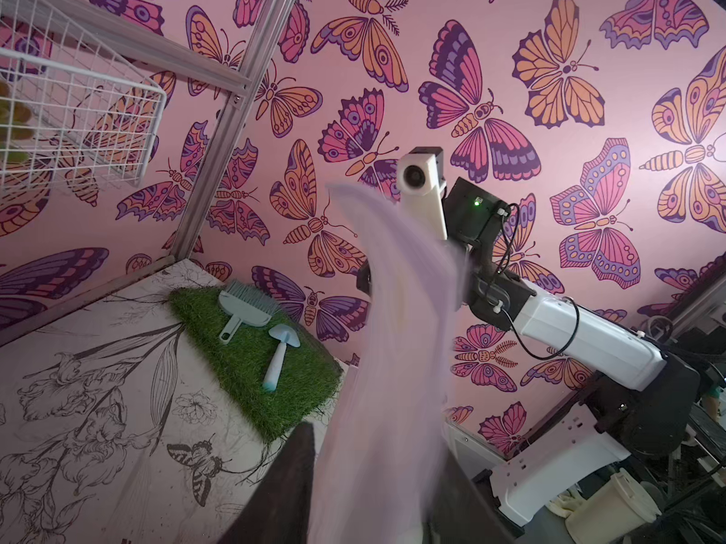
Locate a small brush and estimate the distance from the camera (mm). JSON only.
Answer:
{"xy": [244, 306], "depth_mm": 680}

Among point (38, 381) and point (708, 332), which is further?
point (708, 332)

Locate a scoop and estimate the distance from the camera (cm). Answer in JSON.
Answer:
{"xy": [276, 363], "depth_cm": 59.5}

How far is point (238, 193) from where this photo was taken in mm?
712

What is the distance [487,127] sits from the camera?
0.60 m

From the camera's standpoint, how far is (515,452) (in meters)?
0.82

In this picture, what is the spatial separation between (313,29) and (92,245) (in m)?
0.54

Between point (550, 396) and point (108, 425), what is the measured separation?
88.7 cm

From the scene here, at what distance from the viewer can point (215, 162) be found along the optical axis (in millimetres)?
668

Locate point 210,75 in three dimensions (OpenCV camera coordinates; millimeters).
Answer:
(-252, -305, 505)

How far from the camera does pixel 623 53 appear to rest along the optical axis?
1.750 ft

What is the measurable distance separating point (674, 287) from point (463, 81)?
606 mm

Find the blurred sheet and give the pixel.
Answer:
(400, 306)

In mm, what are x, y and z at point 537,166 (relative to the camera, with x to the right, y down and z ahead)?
(354, -202, 610)

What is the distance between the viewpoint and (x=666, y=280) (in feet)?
2.10

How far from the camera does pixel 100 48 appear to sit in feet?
1.12

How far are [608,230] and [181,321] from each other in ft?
2.88

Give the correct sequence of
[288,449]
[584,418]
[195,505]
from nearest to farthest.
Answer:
[288,449] < [195,505] < [584,418]

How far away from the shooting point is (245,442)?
493mm

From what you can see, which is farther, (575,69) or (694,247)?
(694,247)
